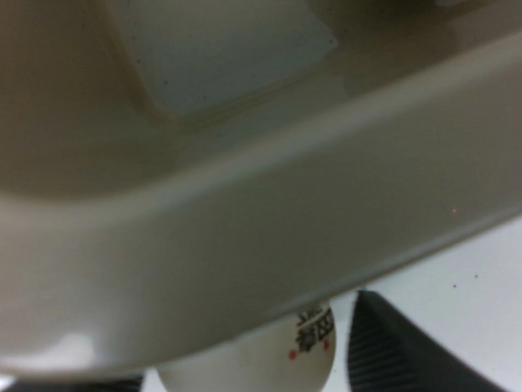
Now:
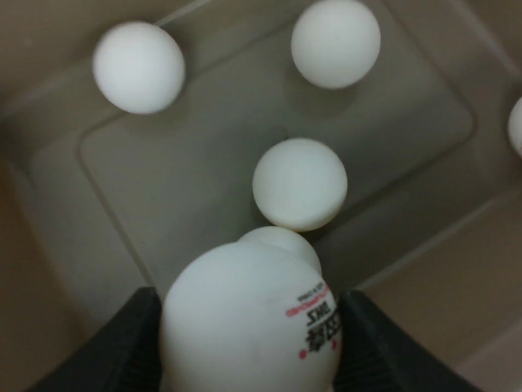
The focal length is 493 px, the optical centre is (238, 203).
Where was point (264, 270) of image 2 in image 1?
moved
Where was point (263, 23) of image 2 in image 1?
out of view
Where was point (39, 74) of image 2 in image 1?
out of view
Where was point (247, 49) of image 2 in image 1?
out of view
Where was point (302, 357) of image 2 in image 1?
moved
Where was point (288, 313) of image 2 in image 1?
moved
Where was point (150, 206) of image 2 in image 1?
out of view
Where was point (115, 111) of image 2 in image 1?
out of view
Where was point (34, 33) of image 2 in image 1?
out of view
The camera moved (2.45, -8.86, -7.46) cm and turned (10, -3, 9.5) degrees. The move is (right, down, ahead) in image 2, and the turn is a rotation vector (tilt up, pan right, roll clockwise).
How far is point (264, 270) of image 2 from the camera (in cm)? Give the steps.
In image 1: it moved, so can't triangulate
Depth ≈ 10.7 cm
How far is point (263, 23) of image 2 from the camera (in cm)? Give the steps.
In image 1: out of view, so can't triangulate
Depth ≈ 24.6 cm
